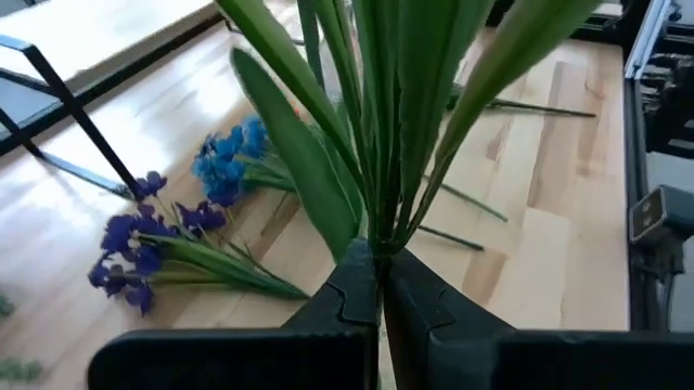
The image puts the surface at column 660, row 228 at a depth of 11.7 inches.
From the look of it, the surface at column 23, row 210 is 15.6 inches from the camera.
The distance from the camera to the surface at column 583, row 289 comes out to 12.2 inches.
The surface at column 262, row 317 and the surface at column 103, row 199 are 10.0 inches apart.
